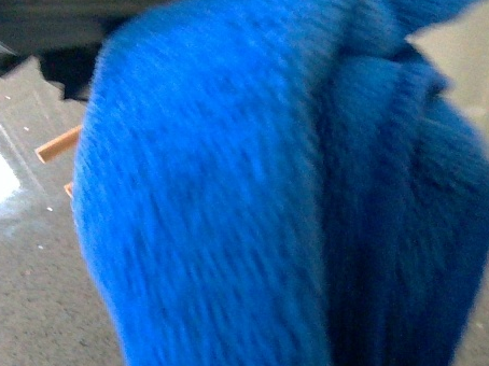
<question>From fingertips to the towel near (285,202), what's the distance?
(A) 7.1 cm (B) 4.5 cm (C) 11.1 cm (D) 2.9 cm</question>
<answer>(B)</answer>
